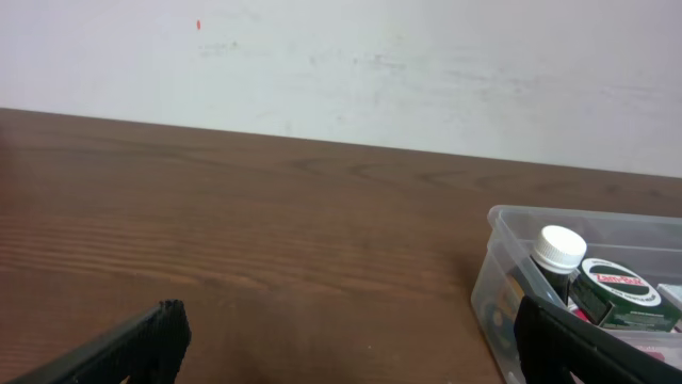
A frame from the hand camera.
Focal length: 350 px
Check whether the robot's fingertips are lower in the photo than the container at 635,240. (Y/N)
Y
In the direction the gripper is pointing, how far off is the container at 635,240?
roughly 19.6 cm
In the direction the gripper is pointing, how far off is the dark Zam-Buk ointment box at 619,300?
roughly 12.6 cm
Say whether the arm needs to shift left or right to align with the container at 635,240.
right
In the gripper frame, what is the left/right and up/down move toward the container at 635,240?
27.2 cm to the right, 10.7 cm down
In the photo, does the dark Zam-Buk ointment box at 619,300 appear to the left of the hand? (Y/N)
N
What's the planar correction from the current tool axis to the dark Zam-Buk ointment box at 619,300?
20.8 cm to the right, 11.3 cm down
